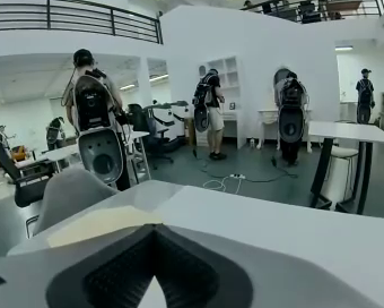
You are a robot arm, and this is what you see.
Operator: Using depth, how far is the pants near <98, 227> from the surface at <249, 16>? A rough figure will do.
Robot: 14 ft
Operator: Please report the distance between the lens and the surface at <308, 85>. A rough figure will do.
Robot: 10 ft
Operator: the depth at the surface at <178, 180>? A rough figure will do.
Robot: 8 ft
Operator: Which one's further back, the pants near <98, 227> or the surface at <275, 109>?
Robot: the surface at <275, 109>
Operator: Does the surface at <126, 223> fall at a range of less than 2.4 ft from the camera? Yes or no?
Robot: yes
Operator: How far off is the surface at <278, 38> from whoever took this picture? A rough figure will do.
Robot: 9 ft
Operator: For this image, determine the depth of the surface at <176, 69>. A rough figure will do.
Robot: 14 ft
Operator: From the camera, how far is the surface at <249, 16>? A rough figure will do.
Robot: 10 ft
